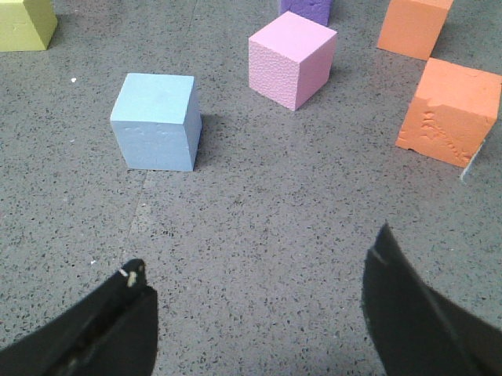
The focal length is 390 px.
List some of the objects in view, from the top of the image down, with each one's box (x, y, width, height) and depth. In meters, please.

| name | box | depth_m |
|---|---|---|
| orange cube | [377, 0, 76, 60] | 0.420 |
| yellow-green cube | [0, 0, 57, 51] | 0.429 |
| pink cube | [249, 12, 87, 98] | 0.349 |
| orange cube | [395, 58, 107, 109] | 0.306 |
| light blue cube | [111, 73, 91, 99] | 0.301 |

